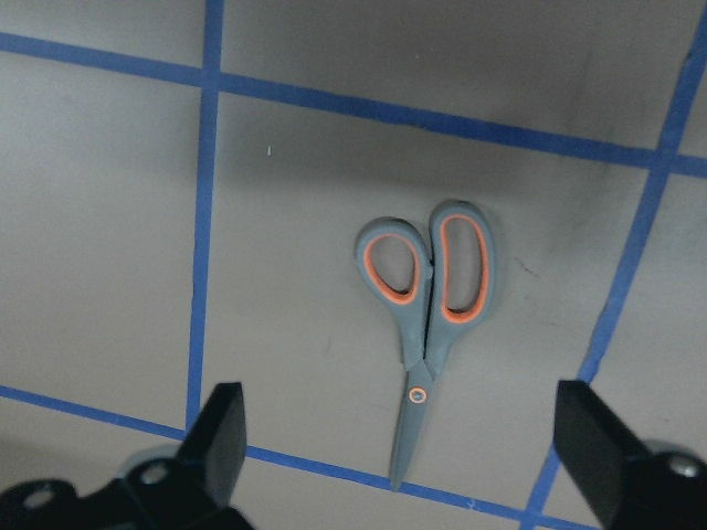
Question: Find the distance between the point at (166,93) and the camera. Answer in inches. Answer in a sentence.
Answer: In this image, the depth of the point at (166,93) is roughly 10.8 inches.

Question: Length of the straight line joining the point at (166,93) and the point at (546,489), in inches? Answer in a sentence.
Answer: The 3D distance between the point at (166,93) and the point at (546,489) comes to 12.8 inches.

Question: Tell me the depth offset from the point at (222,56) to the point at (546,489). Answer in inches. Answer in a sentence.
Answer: Behind the point at (222,56), at a greater camera distance, sits the point at (546,489), by 2.4 inches.

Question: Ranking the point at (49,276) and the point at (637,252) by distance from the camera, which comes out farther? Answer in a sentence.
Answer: Of the point at (49,276) and the point at (637,252), the one with the larger depth is the point at (49,276).

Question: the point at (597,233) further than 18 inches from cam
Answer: No.

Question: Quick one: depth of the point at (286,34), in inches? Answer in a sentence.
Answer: The depth of the point at (286,34) is 10.1 inches.

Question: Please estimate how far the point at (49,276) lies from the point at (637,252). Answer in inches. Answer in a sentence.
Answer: The straight-line distance between the point at (49,276) and the point at (637,252) is 13.5 inches.

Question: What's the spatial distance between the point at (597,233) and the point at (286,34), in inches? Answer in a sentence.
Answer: distance from the point at (597,233) to the point at (286,34) is roughly 7.4 inches

